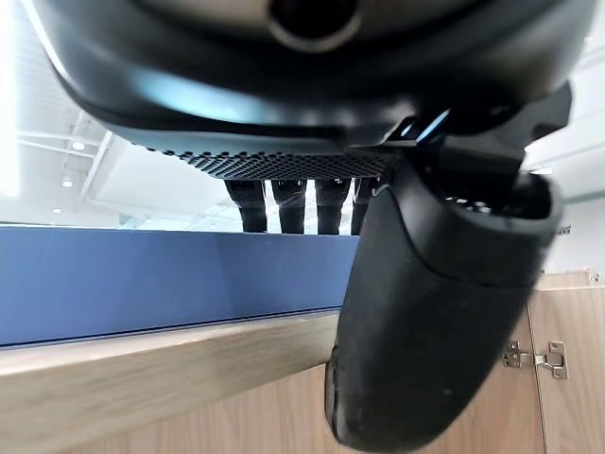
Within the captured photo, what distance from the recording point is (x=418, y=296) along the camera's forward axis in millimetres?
65

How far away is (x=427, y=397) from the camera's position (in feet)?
0.252

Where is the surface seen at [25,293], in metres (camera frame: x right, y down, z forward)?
(-0.085, 0.016, 0.082)

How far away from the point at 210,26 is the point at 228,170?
5.3cm

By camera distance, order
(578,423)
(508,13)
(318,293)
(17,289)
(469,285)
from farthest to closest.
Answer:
(578,423) > (318,293) > (17,289) > (469,285) > (508,13)

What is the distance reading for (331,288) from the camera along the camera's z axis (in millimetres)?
126

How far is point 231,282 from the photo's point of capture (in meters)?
0.105

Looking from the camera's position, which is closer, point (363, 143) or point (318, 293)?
point (363, 143)

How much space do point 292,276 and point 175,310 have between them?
0.145 ft

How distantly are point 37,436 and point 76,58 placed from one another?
0.295 feet

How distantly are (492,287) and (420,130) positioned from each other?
0.120ft

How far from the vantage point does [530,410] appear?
0.464 meters

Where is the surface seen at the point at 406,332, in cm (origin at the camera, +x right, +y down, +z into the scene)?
(2.2, 2.3, 7.0)

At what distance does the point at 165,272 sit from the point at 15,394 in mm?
46

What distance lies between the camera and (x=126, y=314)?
0.301ft

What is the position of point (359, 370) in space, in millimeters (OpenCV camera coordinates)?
(12, 37, 81)

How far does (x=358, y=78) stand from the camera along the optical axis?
0.048 meters

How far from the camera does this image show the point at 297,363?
0.105 meters

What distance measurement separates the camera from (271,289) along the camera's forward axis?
0.111 m

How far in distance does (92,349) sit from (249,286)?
4.8 cm

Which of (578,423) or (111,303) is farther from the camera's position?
(578,423)

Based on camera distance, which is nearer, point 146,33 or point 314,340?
point 146,33

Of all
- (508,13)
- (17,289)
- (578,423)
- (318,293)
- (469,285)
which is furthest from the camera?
(578,423)
